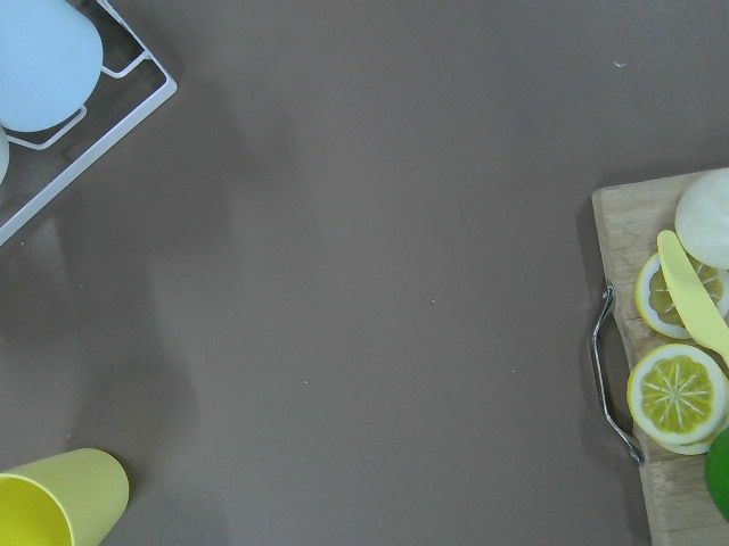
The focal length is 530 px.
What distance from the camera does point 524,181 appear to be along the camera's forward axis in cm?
35.1

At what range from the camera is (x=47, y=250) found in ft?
1.195

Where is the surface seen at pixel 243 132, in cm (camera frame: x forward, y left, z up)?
(36.0, 8.3, 9.8)

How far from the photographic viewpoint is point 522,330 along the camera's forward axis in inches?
13.66

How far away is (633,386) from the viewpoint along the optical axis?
1.020ft

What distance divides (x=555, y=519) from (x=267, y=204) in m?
0.280

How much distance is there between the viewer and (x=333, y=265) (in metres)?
0.354

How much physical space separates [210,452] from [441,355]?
0.548ft

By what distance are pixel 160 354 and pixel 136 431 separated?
54 mm

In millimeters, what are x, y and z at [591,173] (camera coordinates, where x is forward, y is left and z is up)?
(349, -149, 68)

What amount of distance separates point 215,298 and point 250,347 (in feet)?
0.132

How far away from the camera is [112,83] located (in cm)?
36.3

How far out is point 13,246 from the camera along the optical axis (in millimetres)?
366

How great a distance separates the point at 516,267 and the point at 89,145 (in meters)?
0.302

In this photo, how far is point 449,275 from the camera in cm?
35.1

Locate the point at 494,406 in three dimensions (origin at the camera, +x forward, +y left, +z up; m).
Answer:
(0.346, -0.085, -0.085)

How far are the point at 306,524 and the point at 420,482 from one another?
8.0 cm

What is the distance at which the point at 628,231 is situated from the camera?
33.1 centimetres
